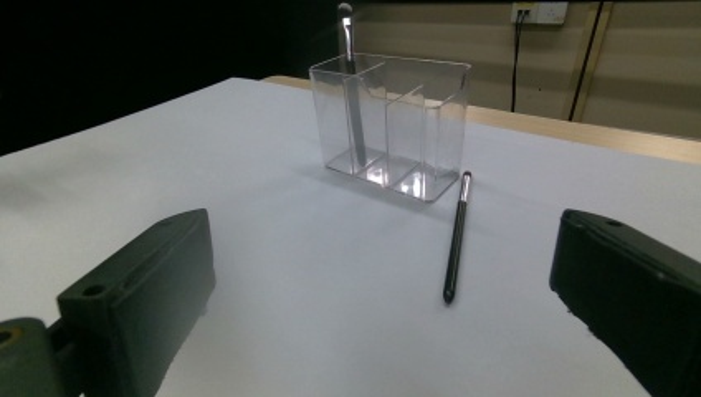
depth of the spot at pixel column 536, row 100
1382 millimetres
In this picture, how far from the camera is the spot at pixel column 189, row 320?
78 millimetres
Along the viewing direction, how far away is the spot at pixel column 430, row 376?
184 millimetres
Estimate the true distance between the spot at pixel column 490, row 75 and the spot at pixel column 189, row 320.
1563 millimetres
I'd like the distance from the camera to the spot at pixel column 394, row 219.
291 millimetres
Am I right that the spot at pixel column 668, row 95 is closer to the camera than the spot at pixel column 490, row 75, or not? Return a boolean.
True
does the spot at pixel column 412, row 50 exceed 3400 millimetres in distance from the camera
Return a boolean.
False
